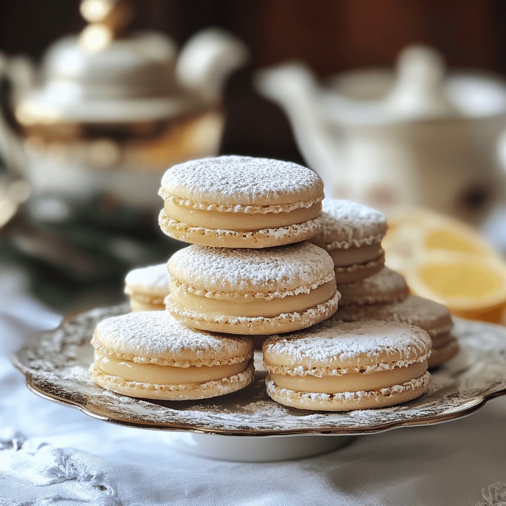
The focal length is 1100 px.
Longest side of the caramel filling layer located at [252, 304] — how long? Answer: 55 mm
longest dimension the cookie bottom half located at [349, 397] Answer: 51 mm
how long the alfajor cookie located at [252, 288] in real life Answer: 56 mm
